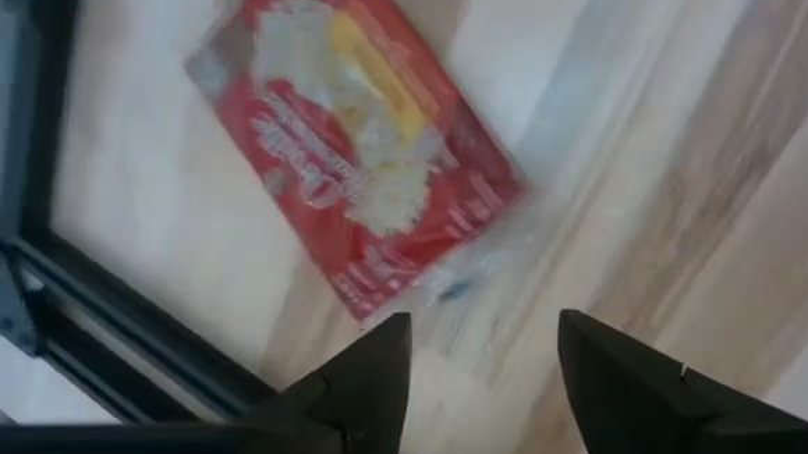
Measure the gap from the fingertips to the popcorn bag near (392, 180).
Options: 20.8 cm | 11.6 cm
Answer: 11.6 cm
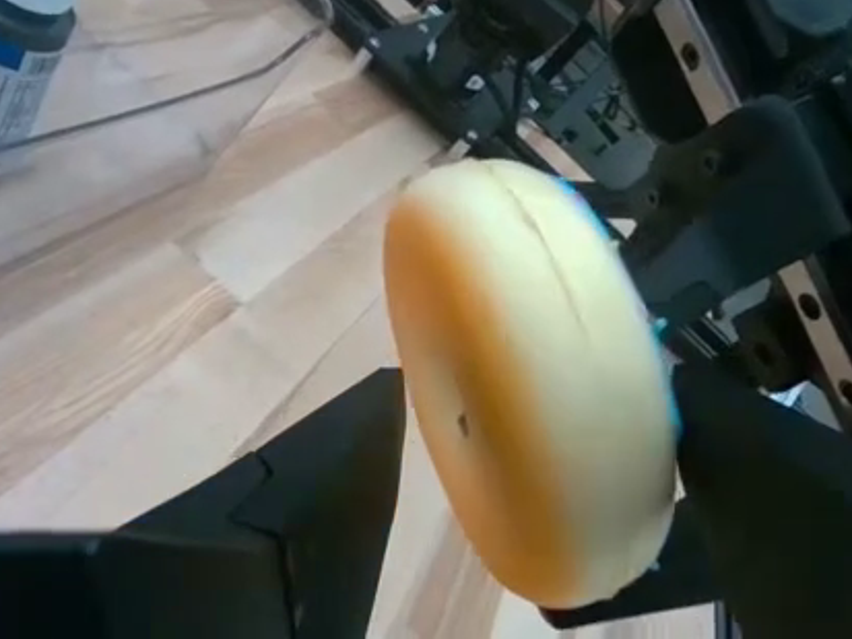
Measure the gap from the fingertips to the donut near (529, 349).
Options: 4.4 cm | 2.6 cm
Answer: 2.6 cm
